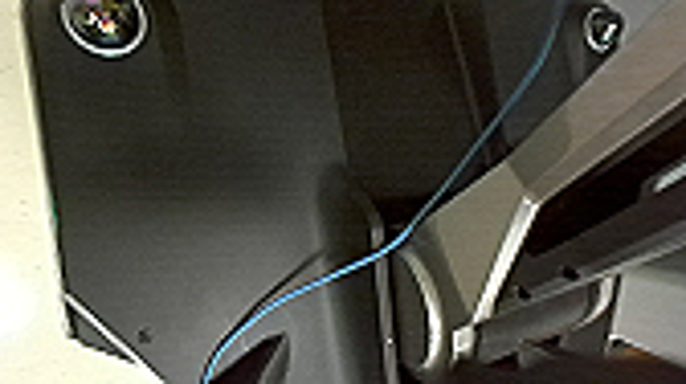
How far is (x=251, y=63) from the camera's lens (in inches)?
12.23

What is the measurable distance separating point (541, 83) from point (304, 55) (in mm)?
294

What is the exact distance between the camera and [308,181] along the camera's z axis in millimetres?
316

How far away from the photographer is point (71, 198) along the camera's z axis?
263 millimetres

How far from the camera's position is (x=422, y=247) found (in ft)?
0.884

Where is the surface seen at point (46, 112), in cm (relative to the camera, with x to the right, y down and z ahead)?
(-20.8, -5.6, 26.0)

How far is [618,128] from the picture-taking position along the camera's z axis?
0.563 ft

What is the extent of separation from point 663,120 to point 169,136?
0.983ft

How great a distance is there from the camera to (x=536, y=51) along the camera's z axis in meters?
0.443

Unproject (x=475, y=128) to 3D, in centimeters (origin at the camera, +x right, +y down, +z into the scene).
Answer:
(15.7, -7.5, 43.7)

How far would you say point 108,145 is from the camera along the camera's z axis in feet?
0.893

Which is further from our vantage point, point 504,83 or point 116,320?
point 504,83

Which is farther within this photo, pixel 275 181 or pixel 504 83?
pixel 504 83

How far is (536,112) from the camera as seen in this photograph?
1.428 feet

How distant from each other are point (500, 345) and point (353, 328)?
0.112 meters

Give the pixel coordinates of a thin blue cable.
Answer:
[443, 189]

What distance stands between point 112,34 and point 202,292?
20.1cm

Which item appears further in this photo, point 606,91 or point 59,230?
point 59,230
